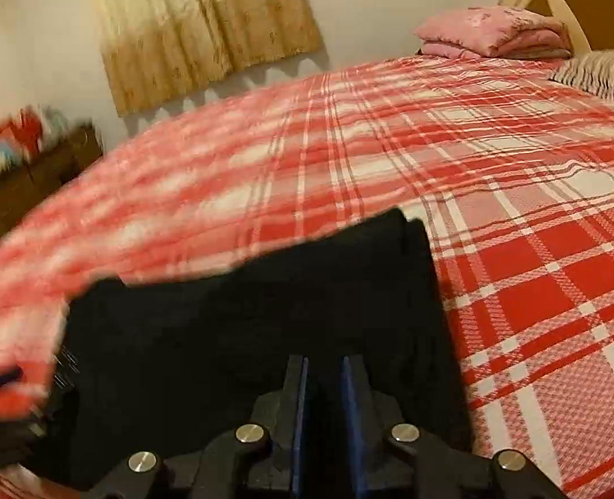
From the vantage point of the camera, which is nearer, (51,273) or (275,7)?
(51,273)

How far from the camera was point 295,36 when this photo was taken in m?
1.94

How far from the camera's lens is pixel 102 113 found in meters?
2.27

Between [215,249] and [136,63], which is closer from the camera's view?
[215,249]

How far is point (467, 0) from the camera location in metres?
1.69

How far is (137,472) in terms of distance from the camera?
0.194ft

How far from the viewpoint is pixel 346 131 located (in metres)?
0.51

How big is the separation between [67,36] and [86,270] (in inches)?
110.19

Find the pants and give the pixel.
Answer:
[261,337]

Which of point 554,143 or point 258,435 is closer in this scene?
point 258,435

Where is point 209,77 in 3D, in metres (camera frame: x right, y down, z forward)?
(-0.649, -1.134, 2.057)

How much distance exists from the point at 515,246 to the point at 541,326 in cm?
7.1

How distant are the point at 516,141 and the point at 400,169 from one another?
149 mm

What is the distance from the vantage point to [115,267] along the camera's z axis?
1.178 ft

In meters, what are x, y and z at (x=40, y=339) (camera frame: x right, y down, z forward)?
(-0.289, 0.090, 0.288)

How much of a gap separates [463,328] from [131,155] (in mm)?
1082

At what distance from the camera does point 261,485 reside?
61 mm

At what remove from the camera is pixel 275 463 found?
0.223 ft
